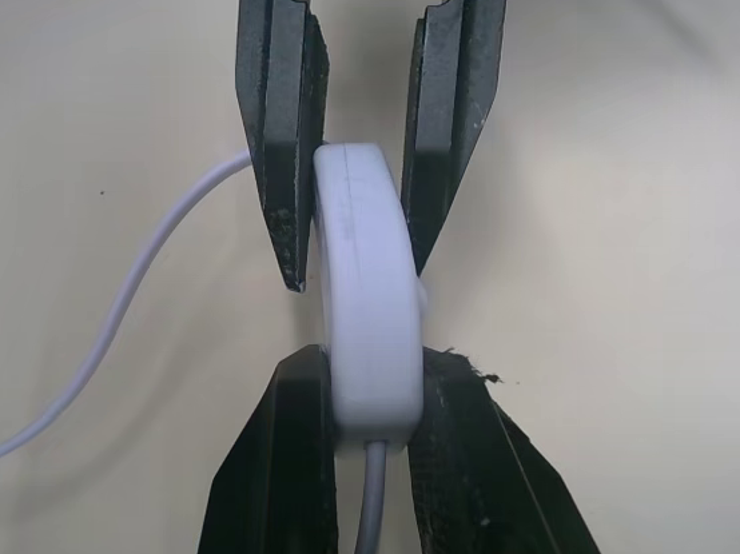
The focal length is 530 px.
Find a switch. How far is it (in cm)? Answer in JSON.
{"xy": [362, 303], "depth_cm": 7.7}
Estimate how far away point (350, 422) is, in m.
0.072
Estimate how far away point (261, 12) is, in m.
0.099
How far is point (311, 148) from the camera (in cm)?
10.4
